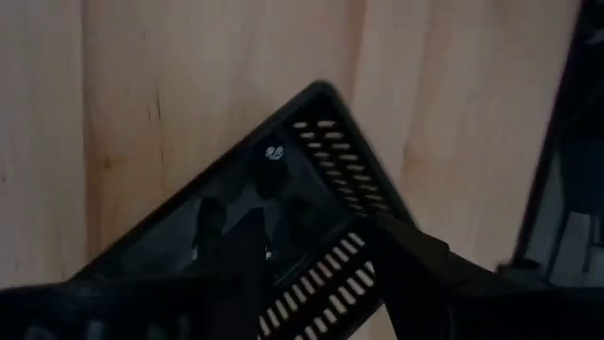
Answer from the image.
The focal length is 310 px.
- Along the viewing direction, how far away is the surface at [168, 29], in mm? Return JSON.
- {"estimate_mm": 143}
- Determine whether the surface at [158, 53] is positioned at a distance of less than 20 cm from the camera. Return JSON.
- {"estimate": true}
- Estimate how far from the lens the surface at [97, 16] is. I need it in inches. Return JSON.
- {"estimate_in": 5.2}
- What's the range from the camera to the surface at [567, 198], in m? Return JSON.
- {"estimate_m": 0.297}
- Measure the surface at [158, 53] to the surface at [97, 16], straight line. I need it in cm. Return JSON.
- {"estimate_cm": 2.7}
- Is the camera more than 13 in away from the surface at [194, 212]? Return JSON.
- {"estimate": false}
